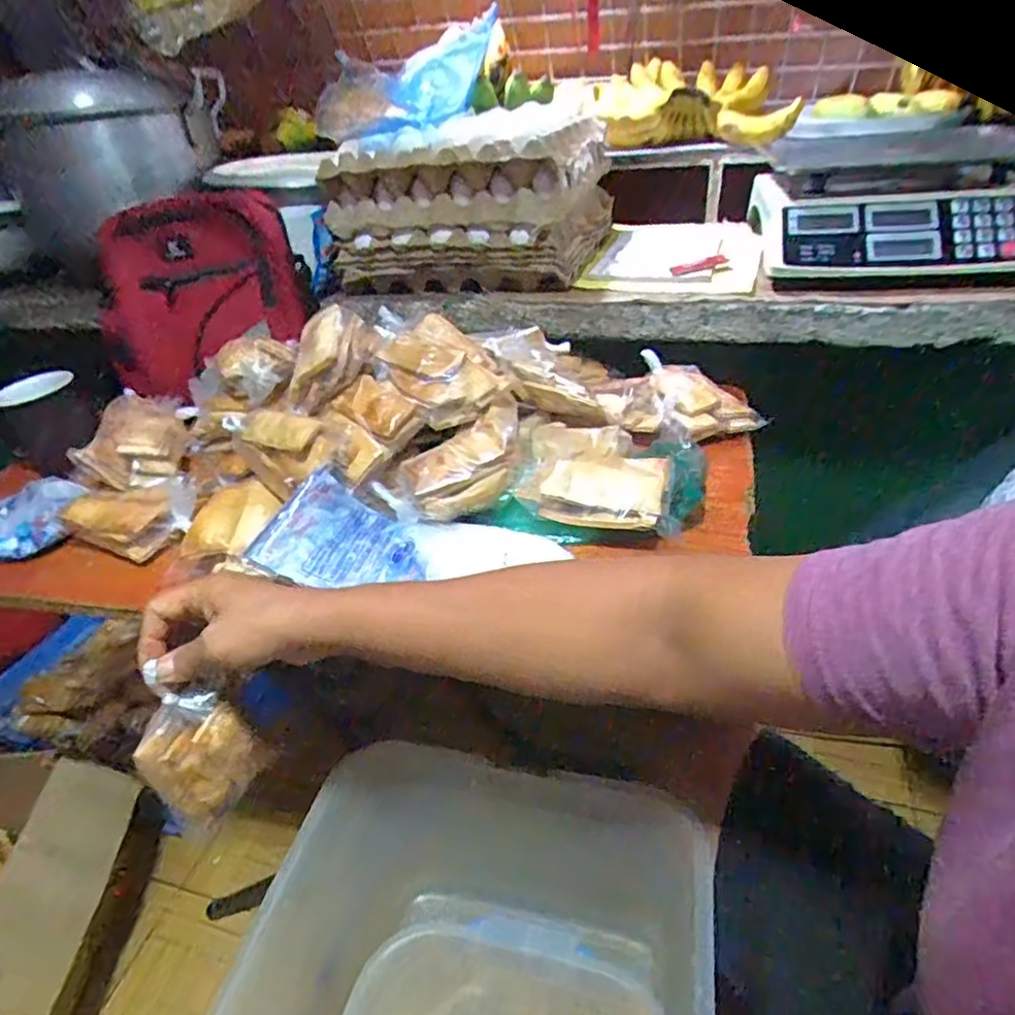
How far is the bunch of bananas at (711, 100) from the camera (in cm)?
89.1
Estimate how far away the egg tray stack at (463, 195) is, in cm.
82.3
